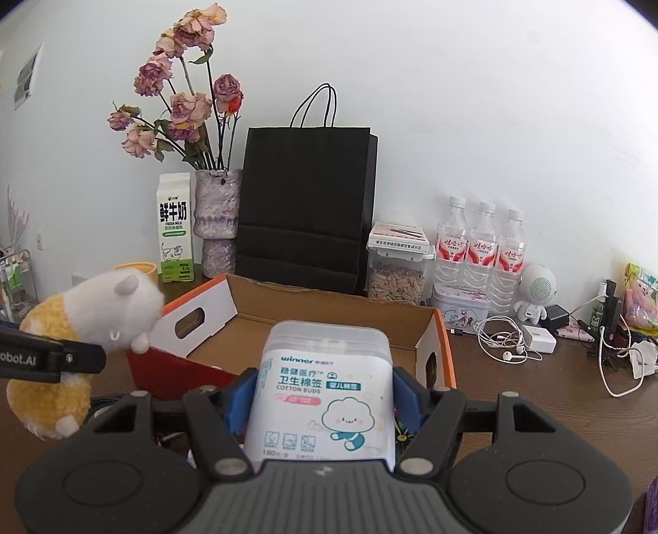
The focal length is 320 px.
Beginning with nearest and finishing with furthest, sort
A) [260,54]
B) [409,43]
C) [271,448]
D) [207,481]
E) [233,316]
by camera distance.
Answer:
[207,481]
[271,448]
[233,316]
[409,43]
[260,54]

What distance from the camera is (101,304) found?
0.158m

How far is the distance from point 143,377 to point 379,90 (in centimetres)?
64.3

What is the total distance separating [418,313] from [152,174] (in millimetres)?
804

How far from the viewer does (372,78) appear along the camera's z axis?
1.888 feet

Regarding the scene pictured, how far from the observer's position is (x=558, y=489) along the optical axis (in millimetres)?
36

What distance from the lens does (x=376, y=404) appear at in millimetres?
112

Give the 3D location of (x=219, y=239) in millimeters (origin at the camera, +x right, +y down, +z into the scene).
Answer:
(-231, -61, 643)

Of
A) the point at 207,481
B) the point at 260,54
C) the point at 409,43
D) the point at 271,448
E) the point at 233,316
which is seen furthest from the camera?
the point at 260,54

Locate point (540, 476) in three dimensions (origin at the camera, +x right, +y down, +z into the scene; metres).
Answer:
(0.042, 0.040, 0.041)

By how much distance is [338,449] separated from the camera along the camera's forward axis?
9.8cm

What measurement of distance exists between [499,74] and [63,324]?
765mm

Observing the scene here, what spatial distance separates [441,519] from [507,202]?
646 millimetres

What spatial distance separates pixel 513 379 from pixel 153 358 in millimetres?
454

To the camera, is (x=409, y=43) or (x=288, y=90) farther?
(x=288, y=90)

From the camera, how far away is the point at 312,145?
1.787 ft

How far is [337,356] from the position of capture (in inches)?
5.02

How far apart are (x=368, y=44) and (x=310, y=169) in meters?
0.331

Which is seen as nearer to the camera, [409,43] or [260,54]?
[409,43]

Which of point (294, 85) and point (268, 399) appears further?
point (294, 85)

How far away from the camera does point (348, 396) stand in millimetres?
113

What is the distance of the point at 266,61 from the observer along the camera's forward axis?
620 millimetres

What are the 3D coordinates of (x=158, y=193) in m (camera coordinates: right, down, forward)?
(-0.348, -0.159, 0.572)
